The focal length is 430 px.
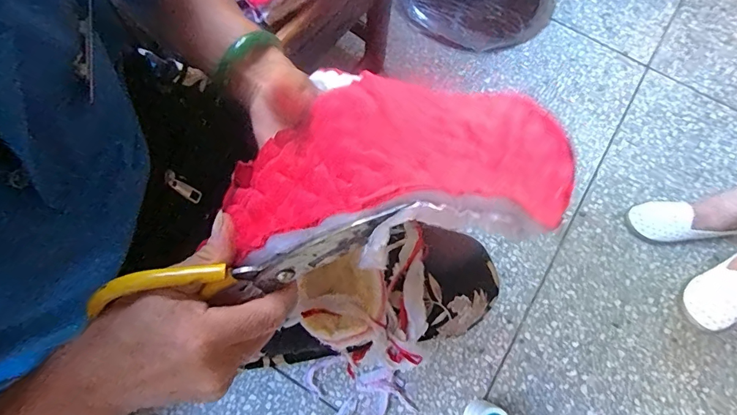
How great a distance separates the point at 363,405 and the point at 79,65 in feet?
2.370

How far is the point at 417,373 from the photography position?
0.810 m

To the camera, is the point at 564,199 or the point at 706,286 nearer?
the point at 564,199

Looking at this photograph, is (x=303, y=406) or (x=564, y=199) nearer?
(x=564, y=199)

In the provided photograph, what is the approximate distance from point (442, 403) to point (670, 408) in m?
0.427

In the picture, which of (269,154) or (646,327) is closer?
(269,154)

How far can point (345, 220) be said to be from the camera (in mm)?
230

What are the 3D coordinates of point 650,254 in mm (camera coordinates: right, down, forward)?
(589, 99, 903)

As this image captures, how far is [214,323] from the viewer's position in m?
0.237

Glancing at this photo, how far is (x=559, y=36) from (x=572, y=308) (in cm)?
66.9

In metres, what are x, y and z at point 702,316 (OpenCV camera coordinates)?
(0.534, 0.175, 0.691)

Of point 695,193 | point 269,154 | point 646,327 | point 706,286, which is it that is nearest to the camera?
point 269,154

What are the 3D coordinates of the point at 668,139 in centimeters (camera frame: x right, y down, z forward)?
(68.7, -15.6, 98.9)

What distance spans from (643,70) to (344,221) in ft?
3.686

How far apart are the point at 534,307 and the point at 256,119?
71.2 centimetres

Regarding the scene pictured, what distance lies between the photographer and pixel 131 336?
233mm

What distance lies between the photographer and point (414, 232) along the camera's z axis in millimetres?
438

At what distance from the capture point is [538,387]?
2.660ft

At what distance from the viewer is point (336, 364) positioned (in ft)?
2.680

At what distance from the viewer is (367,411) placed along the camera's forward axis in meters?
0.798

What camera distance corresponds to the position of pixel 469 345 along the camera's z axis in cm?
83.5

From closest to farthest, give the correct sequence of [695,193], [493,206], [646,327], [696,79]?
[493,206]
[646,327]
[695,193]
[696,79]

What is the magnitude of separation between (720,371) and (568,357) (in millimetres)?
299
